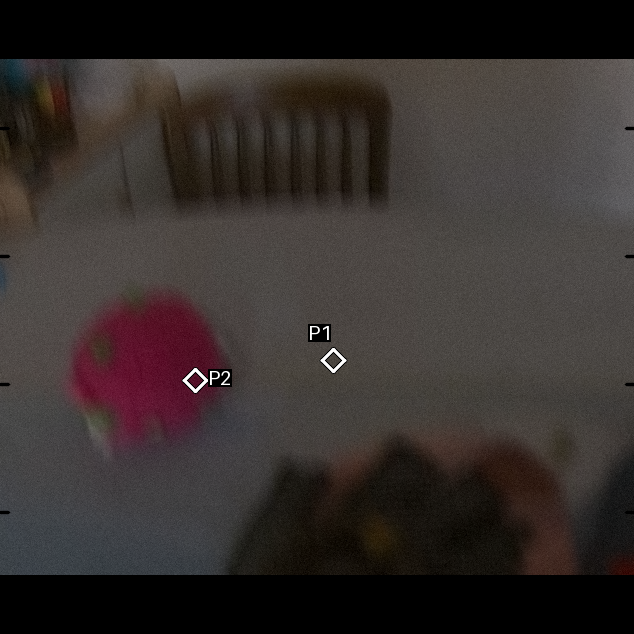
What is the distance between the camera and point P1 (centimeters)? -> It's 44.8 cm away.
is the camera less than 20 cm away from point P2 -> No.
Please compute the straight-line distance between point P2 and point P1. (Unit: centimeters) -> Estimated: 11.1 cm.
